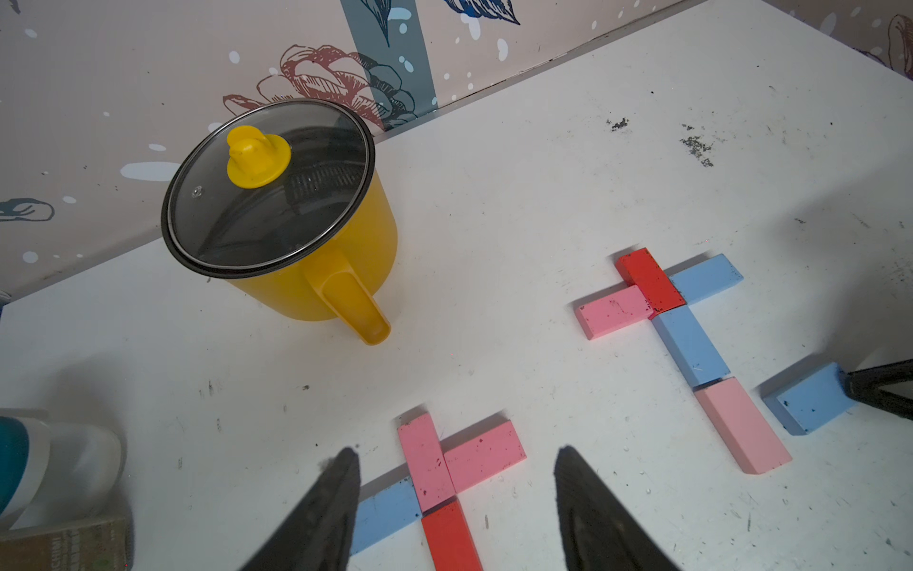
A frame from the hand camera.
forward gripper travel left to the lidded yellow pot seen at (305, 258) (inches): 5.6
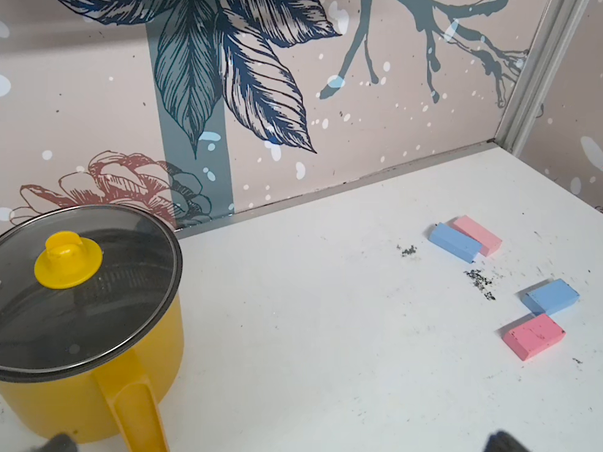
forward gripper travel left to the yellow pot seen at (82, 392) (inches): 5.7
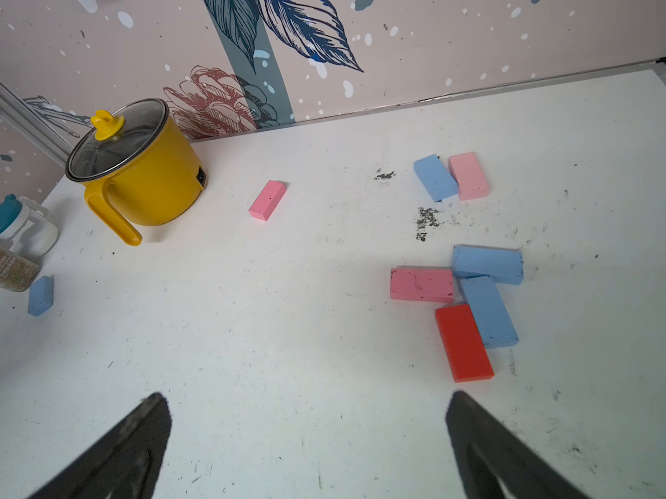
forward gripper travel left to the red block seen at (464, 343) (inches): 5.0
